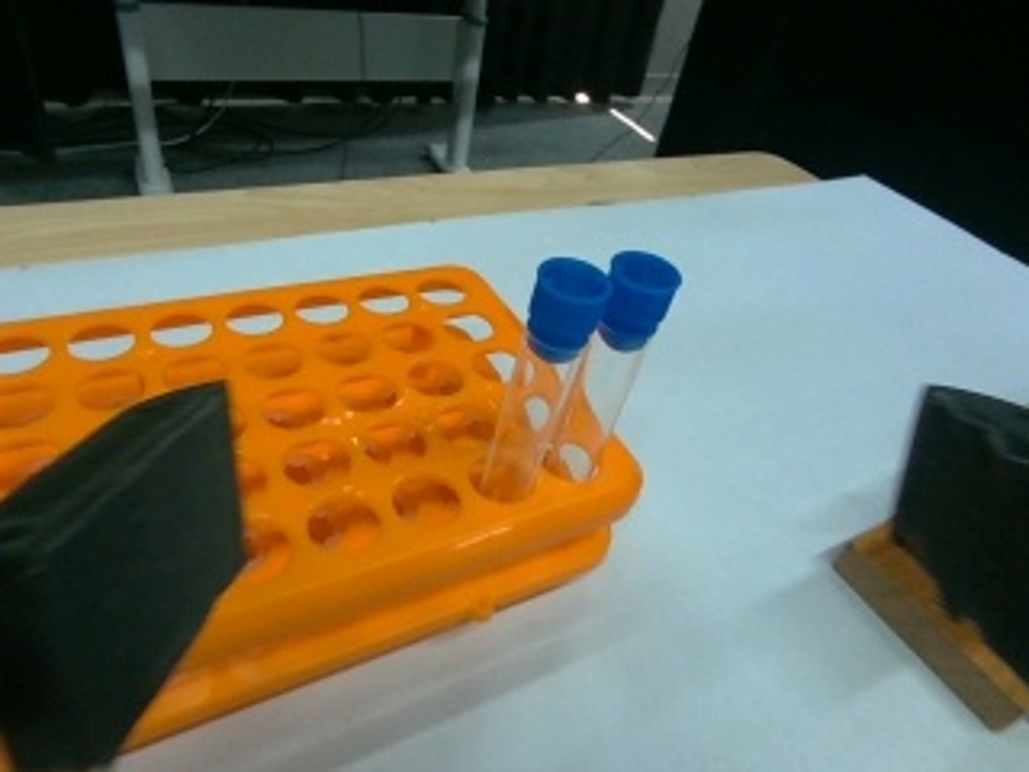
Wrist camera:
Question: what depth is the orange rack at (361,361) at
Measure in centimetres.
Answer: 22.4 cm.

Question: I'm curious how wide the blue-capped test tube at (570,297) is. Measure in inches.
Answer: 0.5 in.

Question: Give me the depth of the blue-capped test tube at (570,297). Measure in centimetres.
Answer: 14.4 cm.

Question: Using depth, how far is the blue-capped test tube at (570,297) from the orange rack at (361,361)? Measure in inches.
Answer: 3.9 in.

